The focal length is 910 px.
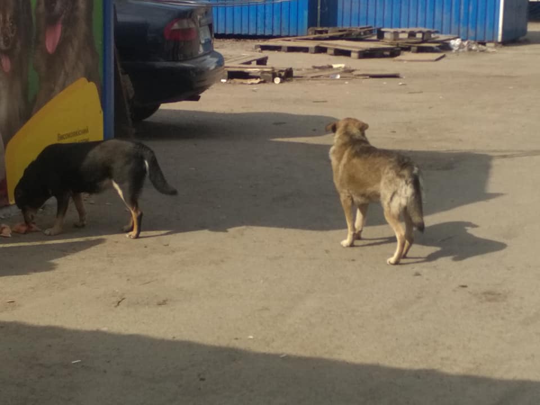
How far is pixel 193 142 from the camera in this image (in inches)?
448

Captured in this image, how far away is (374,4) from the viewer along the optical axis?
27656 millimetres

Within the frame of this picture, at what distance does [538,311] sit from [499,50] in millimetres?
21047

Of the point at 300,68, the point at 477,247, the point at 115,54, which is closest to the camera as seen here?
the point at 477,247

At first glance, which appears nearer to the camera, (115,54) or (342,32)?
(115,54)

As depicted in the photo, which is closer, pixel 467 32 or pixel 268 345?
pixel 268 345

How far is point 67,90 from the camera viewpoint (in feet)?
27.8

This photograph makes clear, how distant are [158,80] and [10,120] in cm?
370

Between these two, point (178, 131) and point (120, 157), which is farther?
point (178, 131)

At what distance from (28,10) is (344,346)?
4399 mm

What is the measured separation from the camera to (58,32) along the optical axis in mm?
8281

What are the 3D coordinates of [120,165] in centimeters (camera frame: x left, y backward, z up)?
(116, -710, 29)

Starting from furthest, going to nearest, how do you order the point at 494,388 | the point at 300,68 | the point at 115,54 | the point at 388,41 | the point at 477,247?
the point at 388,41
the point at 300,68
the point at 115,54
the point at 477,247
the point at 494,388

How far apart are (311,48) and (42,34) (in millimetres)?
16342

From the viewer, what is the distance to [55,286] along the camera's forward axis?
6.01 metres

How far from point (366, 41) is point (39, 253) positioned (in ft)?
62.5

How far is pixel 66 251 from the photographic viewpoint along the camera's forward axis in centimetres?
684

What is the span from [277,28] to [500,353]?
2409cm

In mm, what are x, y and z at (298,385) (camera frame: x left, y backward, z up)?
(-141, -4527, -908)

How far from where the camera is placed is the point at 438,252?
6.91 metres

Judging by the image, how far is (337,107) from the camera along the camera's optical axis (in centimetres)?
1450

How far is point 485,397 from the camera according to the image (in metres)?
4.41

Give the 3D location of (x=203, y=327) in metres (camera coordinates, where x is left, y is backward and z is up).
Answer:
(0.38, -5.31, -0.73)
